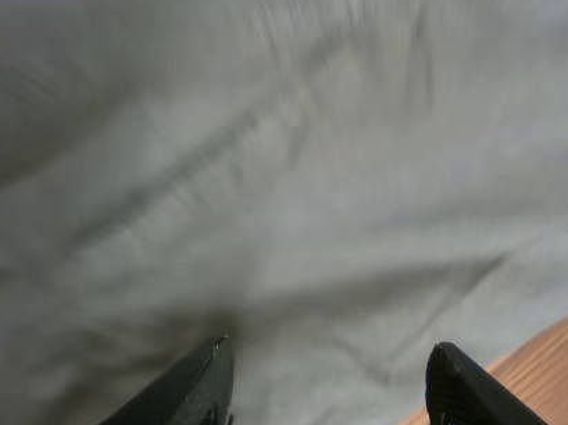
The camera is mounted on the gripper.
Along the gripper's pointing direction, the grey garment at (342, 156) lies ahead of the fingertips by 14.4 centimetres.
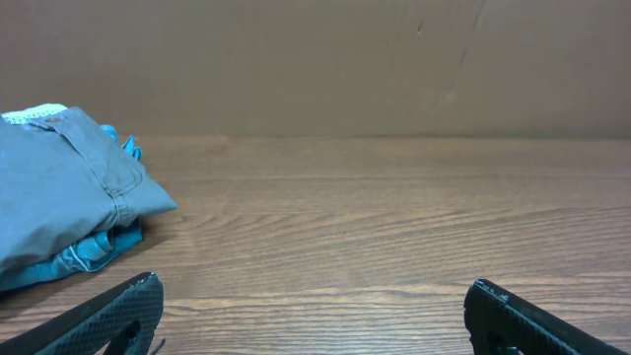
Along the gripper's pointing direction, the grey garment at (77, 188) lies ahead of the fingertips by 18.2 centimetres.
